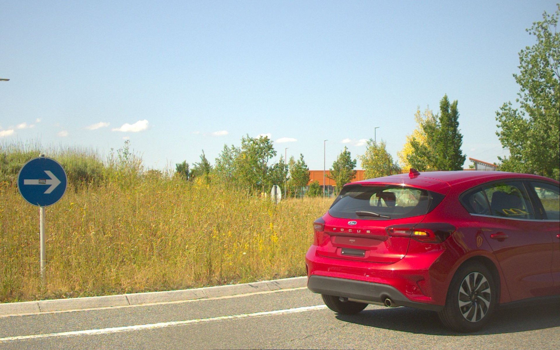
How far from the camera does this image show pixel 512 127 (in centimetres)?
5009

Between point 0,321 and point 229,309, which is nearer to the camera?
point 0,321

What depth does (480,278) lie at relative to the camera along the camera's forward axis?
29.4 feet

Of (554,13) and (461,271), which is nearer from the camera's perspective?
(461,271)

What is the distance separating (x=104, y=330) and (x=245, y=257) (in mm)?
4362

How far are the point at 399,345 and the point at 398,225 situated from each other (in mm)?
1017

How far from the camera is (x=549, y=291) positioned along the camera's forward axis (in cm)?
945

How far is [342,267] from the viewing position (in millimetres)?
8874

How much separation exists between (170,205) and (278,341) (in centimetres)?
853

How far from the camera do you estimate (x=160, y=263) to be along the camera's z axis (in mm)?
12243

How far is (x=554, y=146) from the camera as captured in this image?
174 feet

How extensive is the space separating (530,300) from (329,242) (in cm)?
200

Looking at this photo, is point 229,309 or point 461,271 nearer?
point 461,271

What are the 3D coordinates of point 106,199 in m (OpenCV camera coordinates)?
(-3.06, 0.49, 17.78)

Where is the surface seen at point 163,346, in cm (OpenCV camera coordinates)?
(-97, 147, 844)

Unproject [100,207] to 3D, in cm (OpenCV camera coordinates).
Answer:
(-276, 56, 1551)

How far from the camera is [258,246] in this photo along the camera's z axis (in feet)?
46.7

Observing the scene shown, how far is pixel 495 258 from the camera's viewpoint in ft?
29.3

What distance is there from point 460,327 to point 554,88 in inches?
1791

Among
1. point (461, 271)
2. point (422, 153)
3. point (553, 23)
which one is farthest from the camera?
point (422, 153)

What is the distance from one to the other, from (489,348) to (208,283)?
4.62 meters

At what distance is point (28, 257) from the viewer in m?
12.9

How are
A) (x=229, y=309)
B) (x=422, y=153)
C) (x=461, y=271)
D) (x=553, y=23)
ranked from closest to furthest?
(x=461, y=271)
(x=229, y=309)
(x=553, y=23)
(x=422, y=153)
